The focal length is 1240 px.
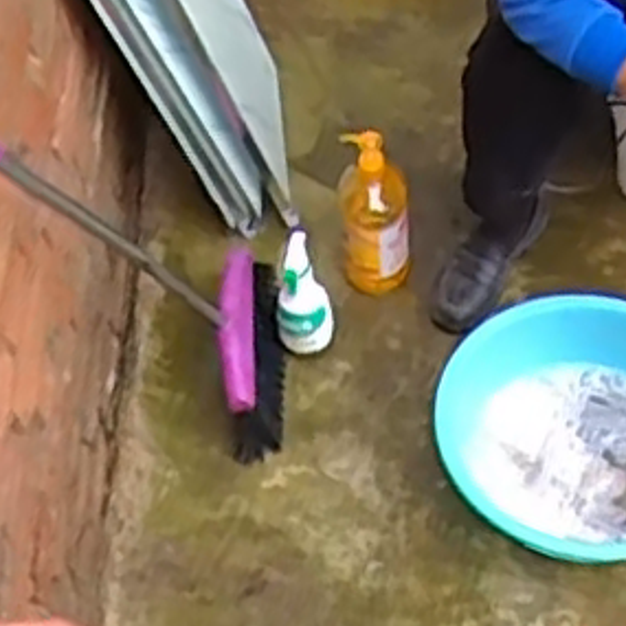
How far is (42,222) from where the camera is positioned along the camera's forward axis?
136.3 cm

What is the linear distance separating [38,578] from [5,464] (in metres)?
0.125

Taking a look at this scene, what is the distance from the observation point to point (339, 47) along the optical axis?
6.490ft

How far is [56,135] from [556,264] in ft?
2.532

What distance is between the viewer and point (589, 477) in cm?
160.5

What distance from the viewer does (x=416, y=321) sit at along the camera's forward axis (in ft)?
5.847

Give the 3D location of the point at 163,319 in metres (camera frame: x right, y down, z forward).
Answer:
(-0.206, 0.008, 1.758)

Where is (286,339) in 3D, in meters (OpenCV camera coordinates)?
(-0.036, 0.036, 1.742)

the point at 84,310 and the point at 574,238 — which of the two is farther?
the point at 574,238

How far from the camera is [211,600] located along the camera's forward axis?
1.540m

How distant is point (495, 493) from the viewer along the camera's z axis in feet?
5.241

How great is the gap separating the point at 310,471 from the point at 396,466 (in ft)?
0.373

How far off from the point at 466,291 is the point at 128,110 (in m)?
0.536

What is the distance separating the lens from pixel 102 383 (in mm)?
1633

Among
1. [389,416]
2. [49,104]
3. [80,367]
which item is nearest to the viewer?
[49,104]

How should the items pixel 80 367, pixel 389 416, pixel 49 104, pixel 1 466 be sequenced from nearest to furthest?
pixel 1 466, pixel 49 104, pixel 80 367, pixel 389 416

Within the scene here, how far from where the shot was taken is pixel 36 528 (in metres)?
1.317

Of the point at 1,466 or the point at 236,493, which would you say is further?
the point at 236,493

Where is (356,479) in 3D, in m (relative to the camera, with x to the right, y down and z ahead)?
(0.059, 0.219, 1.660)

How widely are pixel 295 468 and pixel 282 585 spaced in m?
0.166

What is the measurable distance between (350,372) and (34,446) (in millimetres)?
525

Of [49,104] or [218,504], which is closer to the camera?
[49,104]

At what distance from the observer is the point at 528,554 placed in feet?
5.128
